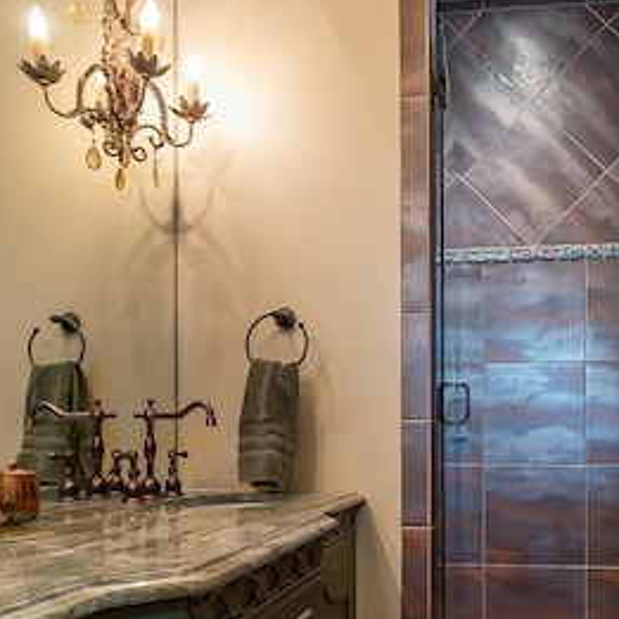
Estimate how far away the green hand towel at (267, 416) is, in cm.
257.2
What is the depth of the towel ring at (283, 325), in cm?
272.3
